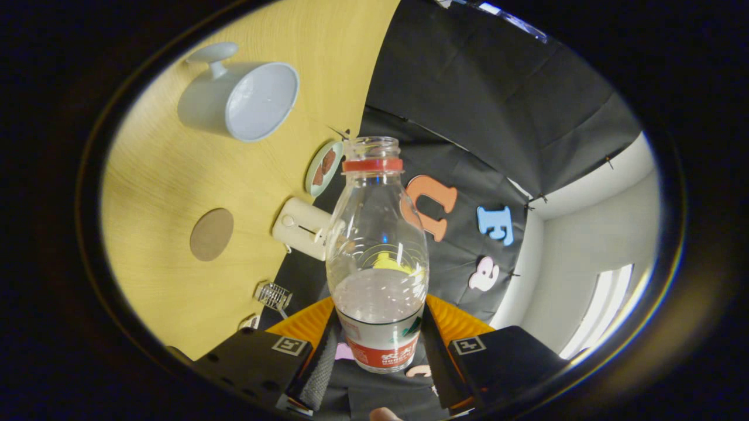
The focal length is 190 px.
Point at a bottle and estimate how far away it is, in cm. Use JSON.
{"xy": [375, 252], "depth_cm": 8.8}
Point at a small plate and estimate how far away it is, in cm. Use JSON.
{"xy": [334, 145], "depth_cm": 55.7}
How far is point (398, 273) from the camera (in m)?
0.088
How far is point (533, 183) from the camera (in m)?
1.158
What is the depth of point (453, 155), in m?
1.092
